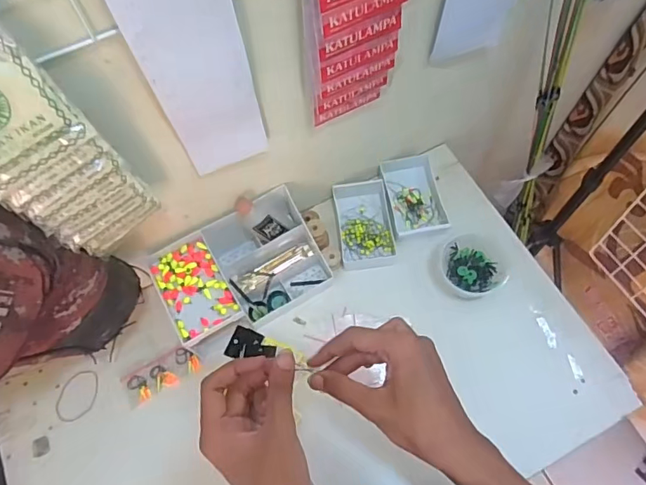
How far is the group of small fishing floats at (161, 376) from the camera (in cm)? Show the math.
Edge pixels: (126, 392), (197, 355)
True size ≈ 11.7 cm
Apparent size = √((197 − 126)² + (392 − 355)²) = 80 px
Focal length ≈ 490 px
Depth = focal length × true size / apparent size = 490 × 11.7 / 80 = 71.7 cm
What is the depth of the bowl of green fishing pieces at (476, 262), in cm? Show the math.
Edge pixels: (452, 238), (487, 293)
True size ≈ 9.7 cm
Apparent size = √((487 − 452)² + (293 − 238)²) = 65 px
Depth = focal length × true size / apparent size = 490 × 9.7 / 65 = 73.1 cm
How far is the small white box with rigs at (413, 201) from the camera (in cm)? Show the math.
Edge pixels: (404, 157), (423, 232)
True size ≈ 12.5 cm
Apparent size = √((423 − 404)² + (232 − 157)²) = 77 px
Depth = focal length × true size / apparent size = 490 × 12.5 / 77 = 79.5 cm
